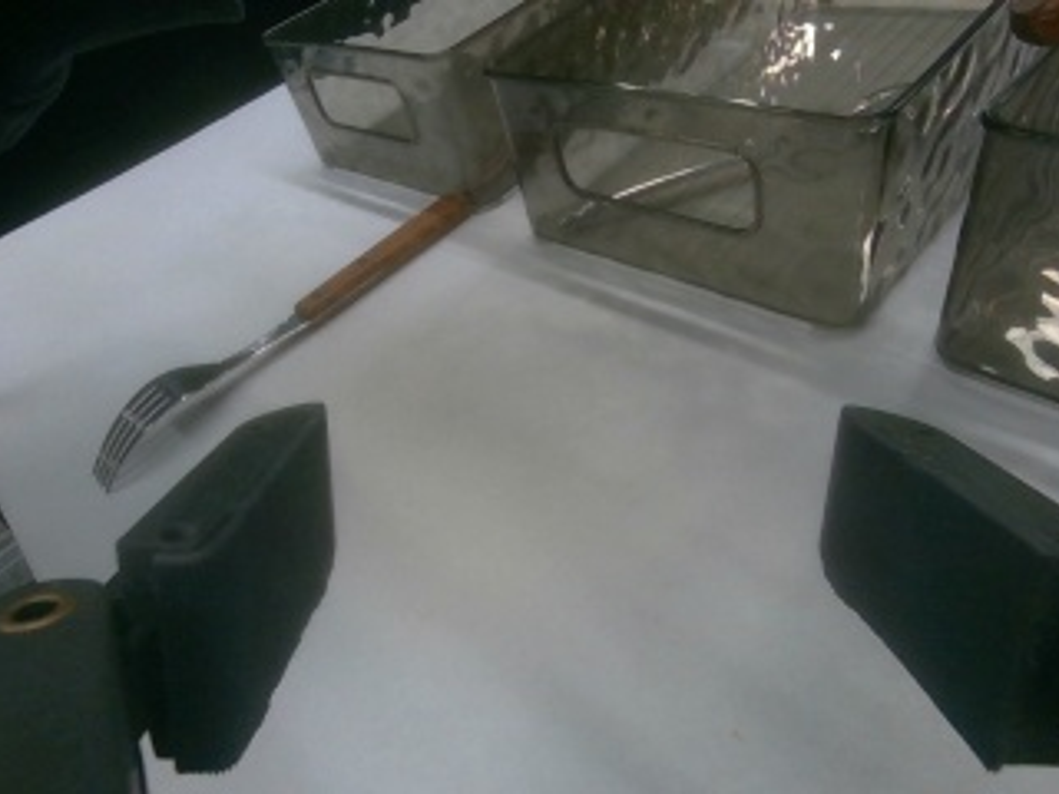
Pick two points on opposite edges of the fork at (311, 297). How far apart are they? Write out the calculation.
Physical size ≈ 19.4 cm
Edges: (93, 465), (445, 195)
Size in pixels = √((445 - 93)² + (465 - 195)²) = 444 px
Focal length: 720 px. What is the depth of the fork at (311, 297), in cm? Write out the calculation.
Depth = focal length × physical size / size in pixels = 720 × 19.4 / 444 = 31.5 cm
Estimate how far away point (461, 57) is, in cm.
30.3
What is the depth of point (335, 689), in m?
0.20
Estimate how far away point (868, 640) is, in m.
0.17
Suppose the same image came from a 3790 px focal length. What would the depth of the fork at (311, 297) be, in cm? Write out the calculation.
Depth = focal length × physical size / size in pixels = 3790 × 19.4 / 444 = 165.6 cm
